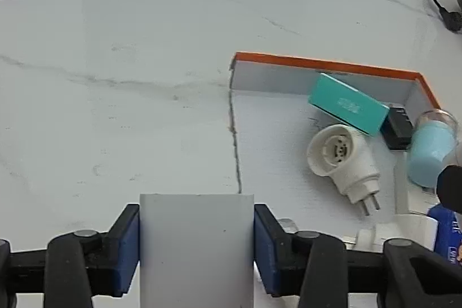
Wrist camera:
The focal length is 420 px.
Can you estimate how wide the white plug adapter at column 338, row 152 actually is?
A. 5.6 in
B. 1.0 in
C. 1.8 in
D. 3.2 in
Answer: C
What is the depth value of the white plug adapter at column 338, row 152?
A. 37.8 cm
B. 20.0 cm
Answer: A
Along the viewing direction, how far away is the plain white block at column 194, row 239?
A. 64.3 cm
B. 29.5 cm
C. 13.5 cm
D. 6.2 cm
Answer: C
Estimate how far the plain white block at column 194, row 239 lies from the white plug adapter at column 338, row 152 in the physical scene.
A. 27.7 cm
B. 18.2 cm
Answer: A
